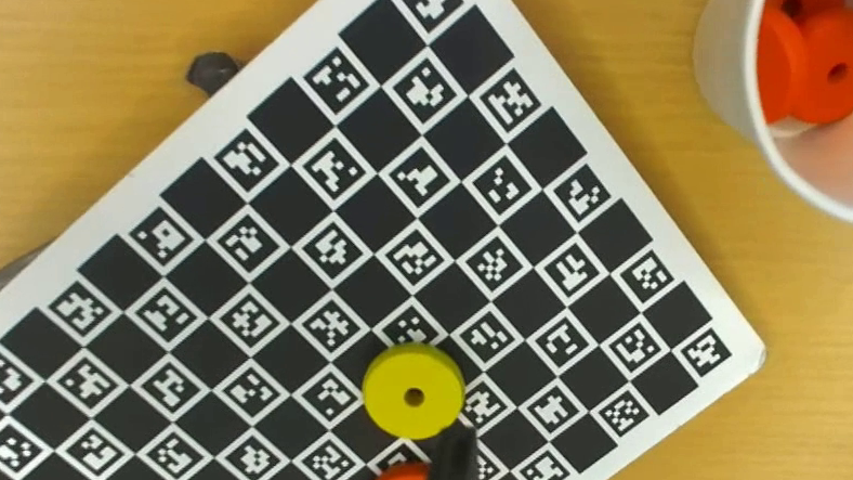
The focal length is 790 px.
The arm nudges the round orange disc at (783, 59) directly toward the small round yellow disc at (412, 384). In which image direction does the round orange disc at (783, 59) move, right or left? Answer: Left
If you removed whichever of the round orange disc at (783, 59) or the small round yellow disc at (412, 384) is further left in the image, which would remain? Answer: The round orange disc
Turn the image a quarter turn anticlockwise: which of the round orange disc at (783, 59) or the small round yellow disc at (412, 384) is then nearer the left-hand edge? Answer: The round orange disc
